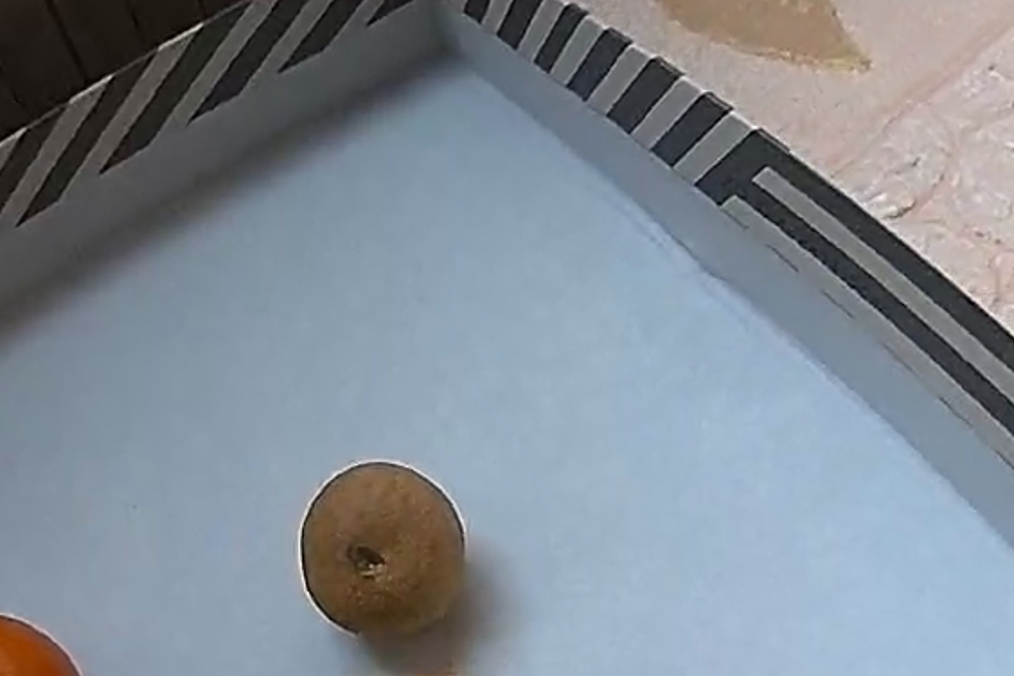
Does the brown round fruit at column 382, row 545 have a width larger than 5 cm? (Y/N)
N
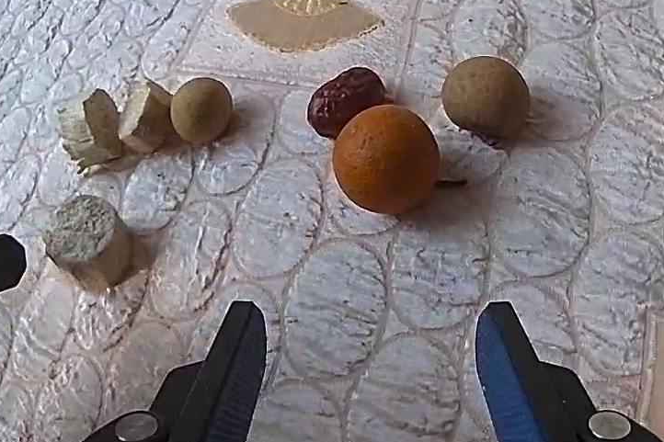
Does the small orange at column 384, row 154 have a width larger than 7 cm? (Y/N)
N
